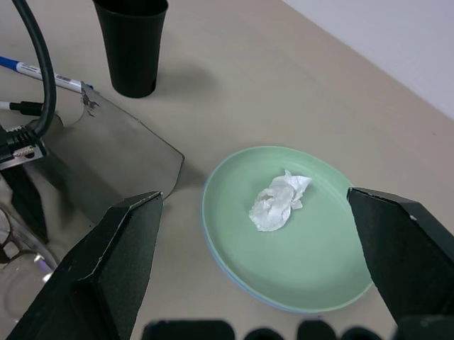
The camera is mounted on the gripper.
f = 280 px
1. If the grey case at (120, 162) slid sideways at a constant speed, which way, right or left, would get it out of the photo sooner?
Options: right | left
left
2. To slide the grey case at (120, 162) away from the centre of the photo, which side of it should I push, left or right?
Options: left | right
right
